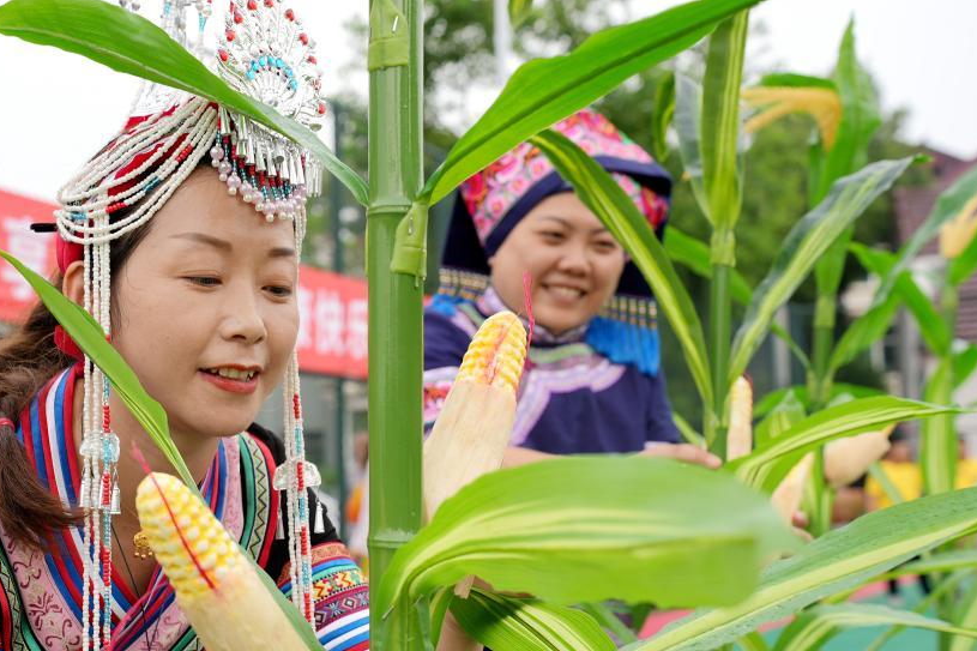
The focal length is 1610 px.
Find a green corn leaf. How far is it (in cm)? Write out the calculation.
Pixel: (597, 532)
Edge pixels: (399, 549), (786, 529)
Apparent span = sqrt((786 - 399)^2 + (549 - 529)^2) = 388 px
Real span: about 20.4 cm
Depth = focal length * real span / apparent span = 1610 * 20.4 / 388 = 84.6 cm
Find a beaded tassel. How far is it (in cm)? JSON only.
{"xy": [96, 577], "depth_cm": 127.2}
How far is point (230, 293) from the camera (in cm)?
122.5
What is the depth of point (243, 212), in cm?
122.6
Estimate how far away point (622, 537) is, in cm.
83.2
